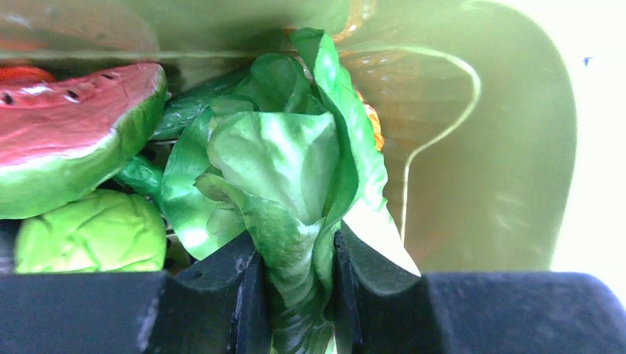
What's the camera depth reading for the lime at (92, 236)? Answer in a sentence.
It's 14.5 centimetres away.
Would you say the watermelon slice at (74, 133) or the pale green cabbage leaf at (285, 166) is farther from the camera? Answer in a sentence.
The watermelon slice is the more distant one.
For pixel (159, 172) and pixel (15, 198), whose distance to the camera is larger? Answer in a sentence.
Pixel (159, 172) sits farther back.
